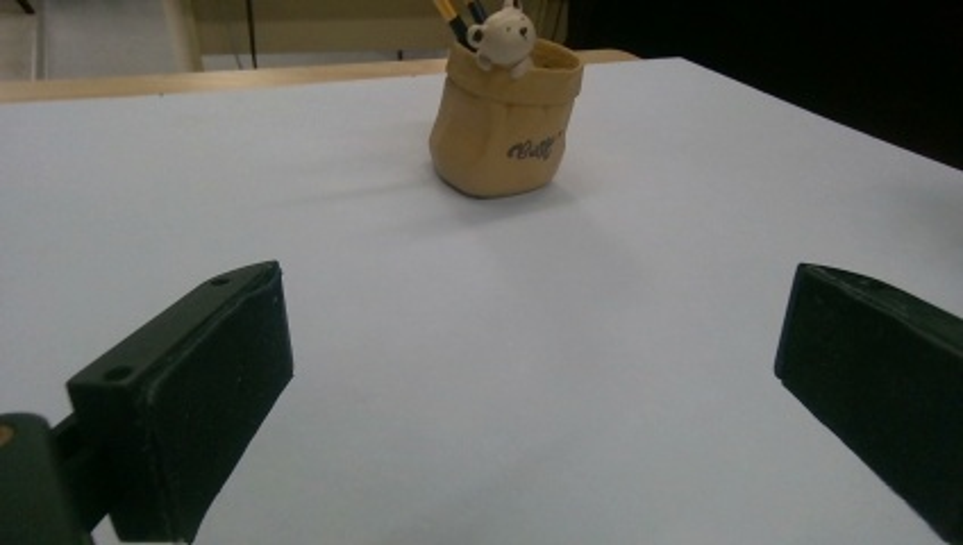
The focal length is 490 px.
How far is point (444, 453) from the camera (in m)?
0.166
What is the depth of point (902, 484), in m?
0.071
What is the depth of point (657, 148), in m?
0.399
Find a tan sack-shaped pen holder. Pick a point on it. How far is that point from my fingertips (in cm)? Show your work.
Where the fingertips would meet: pixel (525, 281), depth ≈ 11.2 cm
Tan sack-shaped pen holder: pixel (496, 141), depth ≈ 27.2 cm
Ahead = object depth - fingertip depth = 27.2 - 11.2 = 16.0 cm
Right of the fingertips ≈ -0.2 cm
Down from the fingertips ≈ -7.4 cm
Total distance = sqrt(ahead^2 + right^2 + down^2) = sqrt(16.0^2 + (-0.2)^2 + (-7.4)^2) = 17.6 cm
